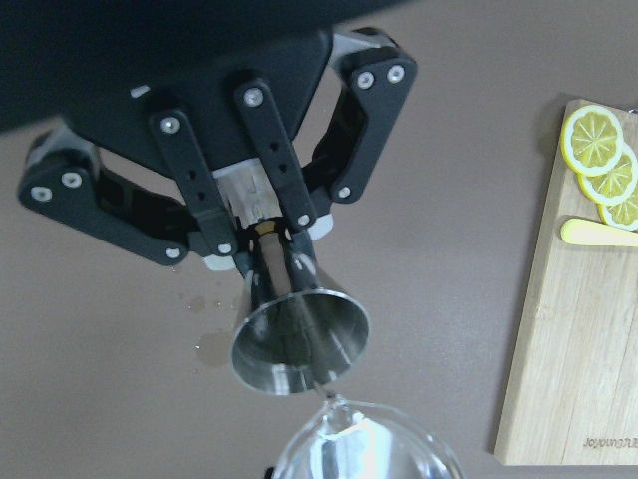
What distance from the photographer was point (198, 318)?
0.35m

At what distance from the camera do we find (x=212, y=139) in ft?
0.50

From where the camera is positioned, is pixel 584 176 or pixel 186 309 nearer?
pixel 186 309

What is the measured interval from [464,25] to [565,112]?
12.0 centimetres

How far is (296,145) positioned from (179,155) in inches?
8.35

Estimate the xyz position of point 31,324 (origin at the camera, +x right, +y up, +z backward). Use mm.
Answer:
(-200, -60, -319)

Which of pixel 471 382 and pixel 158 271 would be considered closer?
pixel 158 271

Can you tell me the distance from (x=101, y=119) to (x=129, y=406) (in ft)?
0.90

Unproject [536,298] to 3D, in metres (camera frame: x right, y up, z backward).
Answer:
(0.191, -0.054, -0.407)

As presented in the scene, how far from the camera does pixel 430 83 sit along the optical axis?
372mm

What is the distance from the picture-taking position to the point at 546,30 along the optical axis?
1.289 feet

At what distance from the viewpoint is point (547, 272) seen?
0.40 m

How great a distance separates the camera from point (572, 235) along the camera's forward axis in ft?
1.30

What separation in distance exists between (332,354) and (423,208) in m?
0.24

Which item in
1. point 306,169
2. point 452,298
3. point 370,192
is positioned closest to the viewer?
point 306,169

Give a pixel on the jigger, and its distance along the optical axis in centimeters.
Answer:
[299, 335], 17.7 centimeters

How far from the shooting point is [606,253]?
416 mm

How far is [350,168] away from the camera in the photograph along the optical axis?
17.4 cm
